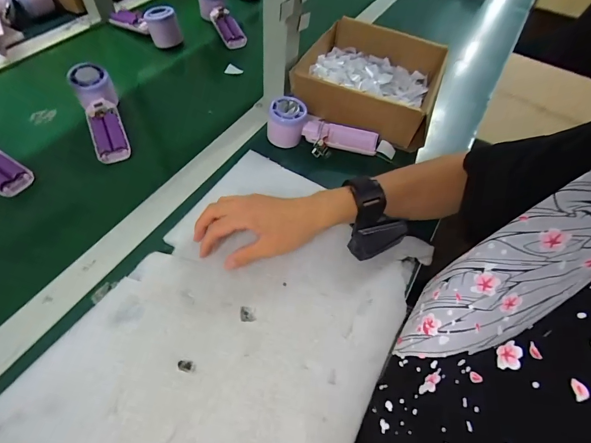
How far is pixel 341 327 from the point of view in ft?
1.13

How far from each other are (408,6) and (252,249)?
838 mm

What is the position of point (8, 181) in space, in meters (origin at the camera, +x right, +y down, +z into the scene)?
(-0.365, -0.051, 0.406)

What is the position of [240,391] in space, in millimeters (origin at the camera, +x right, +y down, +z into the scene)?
(-51, 157, 307)

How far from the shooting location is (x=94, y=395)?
288 millimetres

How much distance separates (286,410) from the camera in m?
0.30

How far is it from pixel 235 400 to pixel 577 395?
25.0 centimetres

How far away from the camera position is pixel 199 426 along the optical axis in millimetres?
288

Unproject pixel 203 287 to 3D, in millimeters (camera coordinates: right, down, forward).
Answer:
(-101, 72, 357)

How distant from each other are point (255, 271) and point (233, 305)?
4.5 centimetres

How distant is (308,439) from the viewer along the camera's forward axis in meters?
0.29

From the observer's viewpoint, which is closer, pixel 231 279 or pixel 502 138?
pixel 231 279

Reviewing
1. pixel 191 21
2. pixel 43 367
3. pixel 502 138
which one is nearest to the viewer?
pixel 43 367

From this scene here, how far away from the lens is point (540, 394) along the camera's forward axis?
0.575 feet

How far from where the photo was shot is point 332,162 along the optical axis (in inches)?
18.74

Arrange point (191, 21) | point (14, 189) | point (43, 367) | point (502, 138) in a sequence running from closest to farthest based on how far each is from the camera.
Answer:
1. point (43, 367)
2. point (14, 189)
3. point (191, 21)
4. point (502, 138)

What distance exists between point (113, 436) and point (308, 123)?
0.42m

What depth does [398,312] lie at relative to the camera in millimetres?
354

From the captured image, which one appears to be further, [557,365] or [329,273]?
[329,273]

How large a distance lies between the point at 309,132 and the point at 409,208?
0.599 ft

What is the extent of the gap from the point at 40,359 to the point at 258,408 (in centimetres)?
21.0

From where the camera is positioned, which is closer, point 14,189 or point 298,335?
point 298,335

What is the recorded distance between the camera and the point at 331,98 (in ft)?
1.57
